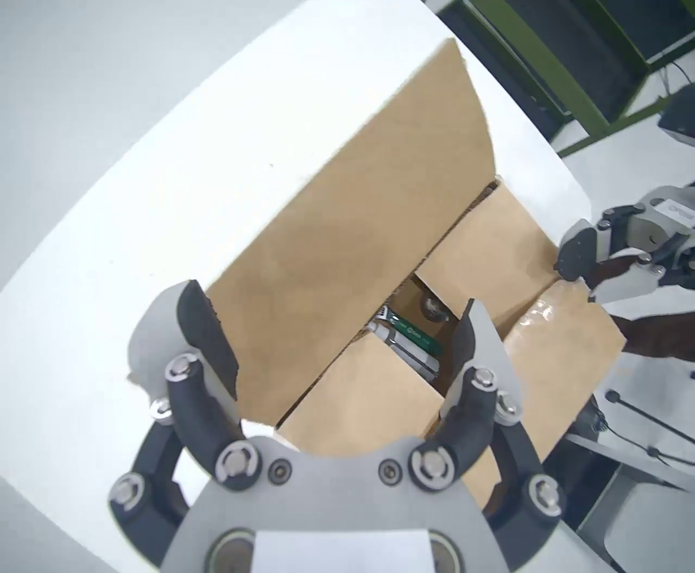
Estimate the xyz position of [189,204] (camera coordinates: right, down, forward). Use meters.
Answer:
(-0.206, -0.119, 0.353)

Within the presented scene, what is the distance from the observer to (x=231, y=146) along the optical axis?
1.183 ft

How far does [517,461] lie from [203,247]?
38.8cm

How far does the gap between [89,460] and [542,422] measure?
581 mm

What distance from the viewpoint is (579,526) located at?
0.564m

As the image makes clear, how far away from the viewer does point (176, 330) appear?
0.270ft

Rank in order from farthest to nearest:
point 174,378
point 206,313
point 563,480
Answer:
point 563,480, point 206,313, point 174,378

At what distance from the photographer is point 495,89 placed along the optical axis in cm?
41.7

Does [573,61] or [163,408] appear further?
[573,61]

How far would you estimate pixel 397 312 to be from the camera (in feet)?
1.192

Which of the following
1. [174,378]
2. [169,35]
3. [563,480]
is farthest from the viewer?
[169,35]

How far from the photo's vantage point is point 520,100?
3.212ft

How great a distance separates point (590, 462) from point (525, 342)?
713 millimetres

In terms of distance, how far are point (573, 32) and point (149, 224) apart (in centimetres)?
121.9

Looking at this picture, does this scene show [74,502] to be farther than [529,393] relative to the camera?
Yes

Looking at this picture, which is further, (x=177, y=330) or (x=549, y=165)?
(x=549, y=165)

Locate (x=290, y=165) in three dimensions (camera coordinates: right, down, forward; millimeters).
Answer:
(-69, -181, 373)

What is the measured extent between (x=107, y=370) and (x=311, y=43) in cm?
56.3

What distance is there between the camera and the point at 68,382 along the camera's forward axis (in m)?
0.332

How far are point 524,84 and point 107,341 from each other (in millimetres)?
1552

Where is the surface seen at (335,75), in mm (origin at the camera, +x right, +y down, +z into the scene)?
(-3, -328, 381)

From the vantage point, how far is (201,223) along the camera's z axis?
1.167ft

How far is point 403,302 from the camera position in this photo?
0.369 meters
